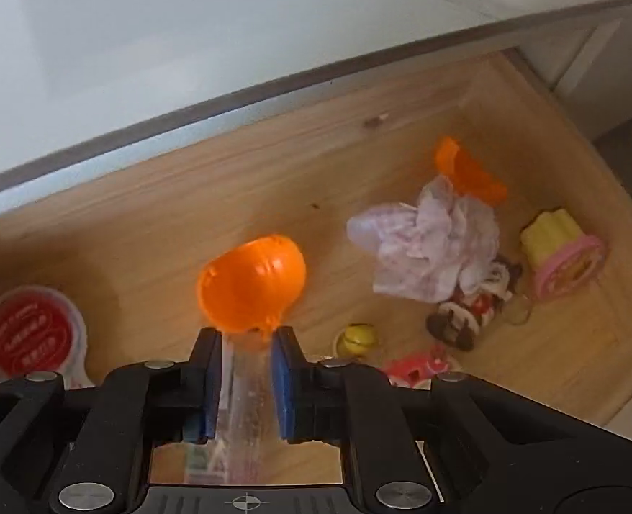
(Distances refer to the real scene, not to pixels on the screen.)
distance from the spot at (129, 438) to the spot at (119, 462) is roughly 0.6 cm
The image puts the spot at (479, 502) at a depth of 5.9 cm.
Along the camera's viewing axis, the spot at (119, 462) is 6.5 cm out.
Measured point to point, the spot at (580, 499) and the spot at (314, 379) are 5.9 cm apart.
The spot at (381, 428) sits 7.8 cm from the camera.
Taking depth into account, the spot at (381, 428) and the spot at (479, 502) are 2.2 cm apart.
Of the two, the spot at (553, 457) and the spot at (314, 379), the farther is the spot at (314, 379).
